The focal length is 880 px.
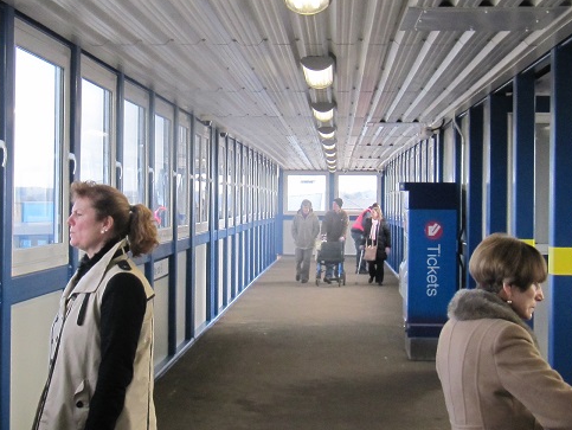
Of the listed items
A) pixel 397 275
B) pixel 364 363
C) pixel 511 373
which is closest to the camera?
pixel 511 373

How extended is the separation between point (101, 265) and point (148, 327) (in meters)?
0.28

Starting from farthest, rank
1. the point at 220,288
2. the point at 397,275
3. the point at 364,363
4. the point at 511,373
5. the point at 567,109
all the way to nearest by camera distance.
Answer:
the point at 397,275 > the point at 220,288 > the point at 364,363 > the point at 567,109 > the point at 511,373

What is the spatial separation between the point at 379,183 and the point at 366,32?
23.3 meters

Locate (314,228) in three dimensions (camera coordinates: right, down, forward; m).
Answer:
(0.64, 0.30, 20.43)

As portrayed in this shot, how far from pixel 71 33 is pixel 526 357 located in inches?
153

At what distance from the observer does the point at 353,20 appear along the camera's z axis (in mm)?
4984

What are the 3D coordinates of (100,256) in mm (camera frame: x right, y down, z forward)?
(-643, 143, 3016)

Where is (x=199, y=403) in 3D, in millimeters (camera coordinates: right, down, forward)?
(-701, 1513, 7072)

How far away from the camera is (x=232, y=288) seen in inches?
583

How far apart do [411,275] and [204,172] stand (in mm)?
3160

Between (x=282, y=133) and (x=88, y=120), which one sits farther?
(x=282, y=133)

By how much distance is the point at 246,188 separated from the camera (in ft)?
55.9

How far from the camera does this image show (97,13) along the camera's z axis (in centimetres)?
469

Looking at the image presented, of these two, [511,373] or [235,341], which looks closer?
[511,373]

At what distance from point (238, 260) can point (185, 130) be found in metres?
6.15

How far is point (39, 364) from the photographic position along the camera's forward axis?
5.10 meters

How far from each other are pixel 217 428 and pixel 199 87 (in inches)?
120

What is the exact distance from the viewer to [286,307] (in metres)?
13.9

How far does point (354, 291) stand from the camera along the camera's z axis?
53.9ft

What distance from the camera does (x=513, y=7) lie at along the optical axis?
174 inches

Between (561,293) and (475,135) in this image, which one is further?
(475,135)

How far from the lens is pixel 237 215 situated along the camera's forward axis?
15238 millimetres
